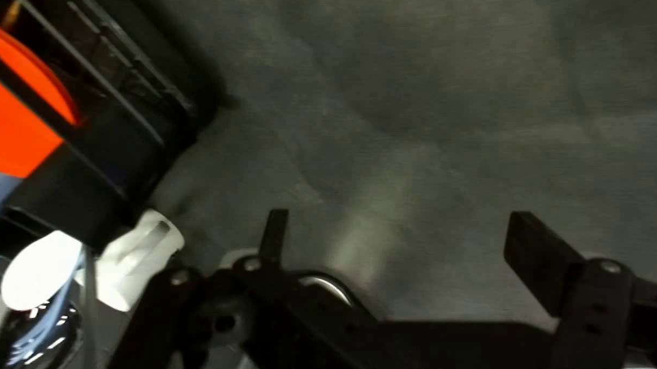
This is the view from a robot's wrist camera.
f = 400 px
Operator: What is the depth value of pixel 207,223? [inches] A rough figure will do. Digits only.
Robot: 19
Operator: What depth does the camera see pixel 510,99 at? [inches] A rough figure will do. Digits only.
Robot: 9
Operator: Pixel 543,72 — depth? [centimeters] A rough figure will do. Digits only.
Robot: 20
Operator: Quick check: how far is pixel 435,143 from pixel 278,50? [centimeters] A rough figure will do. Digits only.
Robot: 12
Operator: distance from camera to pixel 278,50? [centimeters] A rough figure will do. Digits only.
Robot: 26
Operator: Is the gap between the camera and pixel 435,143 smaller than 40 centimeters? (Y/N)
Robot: Y
